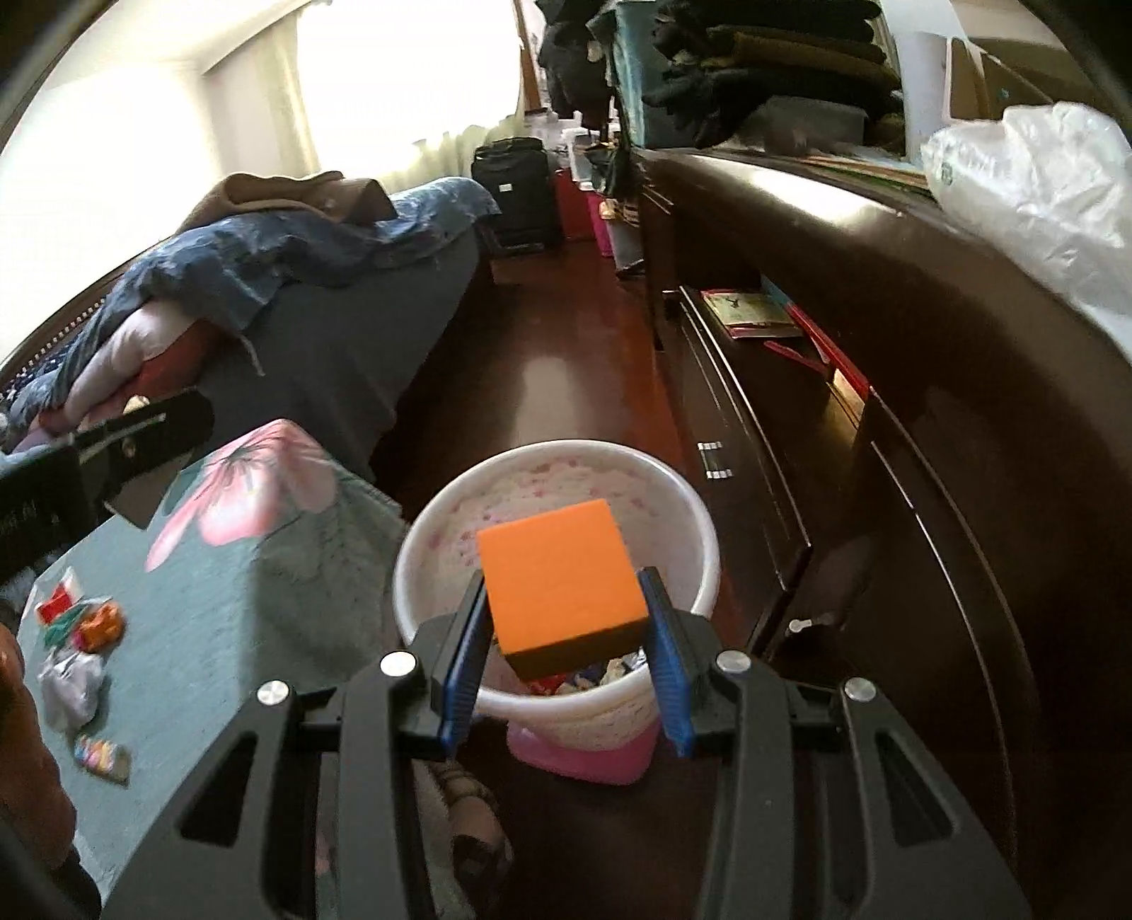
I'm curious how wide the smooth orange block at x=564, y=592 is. 3.4 centimetres
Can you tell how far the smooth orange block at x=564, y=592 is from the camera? 9.7 centimetres
